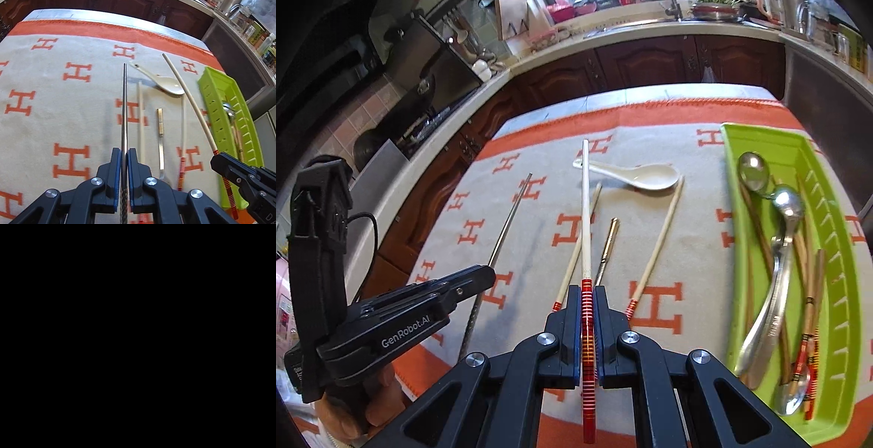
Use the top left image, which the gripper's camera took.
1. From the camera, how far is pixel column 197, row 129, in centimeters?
Its depth is about 25.3 cm.
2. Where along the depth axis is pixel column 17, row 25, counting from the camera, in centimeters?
24.6 cm or so.
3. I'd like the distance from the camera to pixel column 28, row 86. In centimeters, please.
Looks like 18.4 cm.
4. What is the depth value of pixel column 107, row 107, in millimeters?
Somewhere near 214 mm.
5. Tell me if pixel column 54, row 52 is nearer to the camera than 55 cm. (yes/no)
yes
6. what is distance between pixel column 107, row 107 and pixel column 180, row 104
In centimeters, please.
Roughly 13.5 cm in a straight line.
